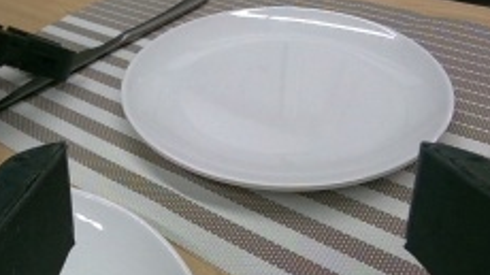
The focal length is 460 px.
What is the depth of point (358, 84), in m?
0.305
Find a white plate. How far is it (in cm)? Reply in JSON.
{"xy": [288, 99], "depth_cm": 29.8}
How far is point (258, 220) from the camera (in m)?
0.227
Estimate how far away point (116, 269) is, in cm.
19.4
